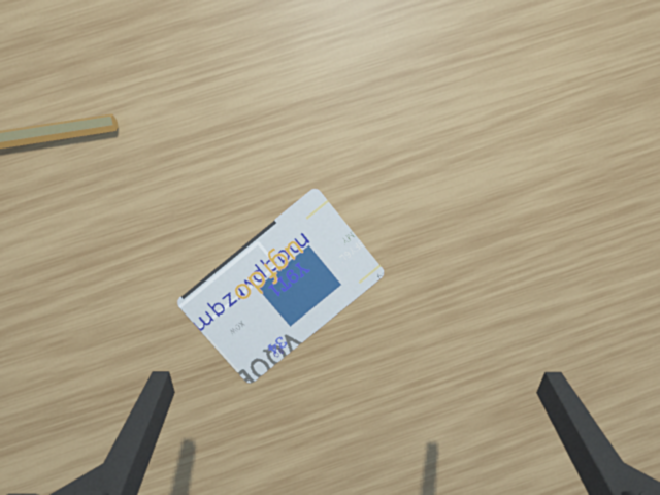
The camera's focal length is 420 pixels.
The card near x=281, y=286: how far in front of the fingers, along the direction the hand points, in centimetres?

The card near x=281, y=286 is 7.7 centimetres ahead.

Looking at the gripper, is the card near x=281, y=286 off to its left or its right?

My answer: left.

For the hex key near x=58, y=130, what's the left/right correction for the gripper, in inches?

4.9 inches to the left, roughly.

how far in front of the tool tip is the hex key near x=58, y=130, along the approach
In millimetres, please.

Still 100 millimetres.

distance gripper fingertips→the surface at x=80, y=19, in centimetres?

19.4 centimetres away.

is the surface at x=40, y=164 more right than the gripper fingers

no

